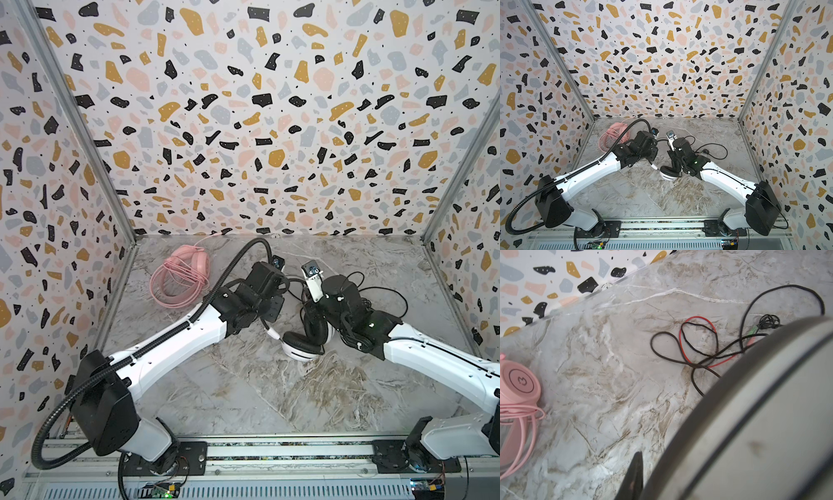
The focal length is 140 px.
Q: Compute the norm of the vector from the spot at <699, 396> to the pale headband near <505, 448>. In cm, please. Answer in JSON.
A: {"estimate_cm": 38.1}
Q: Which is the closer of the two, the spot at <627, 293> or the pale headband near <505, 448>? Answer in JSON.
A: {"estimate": "pale headband near <505, 448>"}
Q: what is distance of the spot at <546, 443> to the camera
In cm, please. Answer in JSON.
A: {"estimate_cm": 27.9}
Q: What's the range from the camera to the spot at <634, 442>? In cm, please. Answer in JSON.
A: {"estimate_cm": 27.5}
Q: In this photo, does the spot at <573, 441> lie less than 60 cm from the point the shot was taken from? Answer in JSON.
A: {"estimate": true}
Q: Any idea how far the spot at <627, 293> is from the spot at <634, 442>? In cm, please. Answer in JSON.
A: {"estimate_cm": 36.8}
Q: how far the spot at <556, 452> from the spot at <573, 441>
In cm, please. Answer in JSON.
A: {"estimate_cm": 3.9}
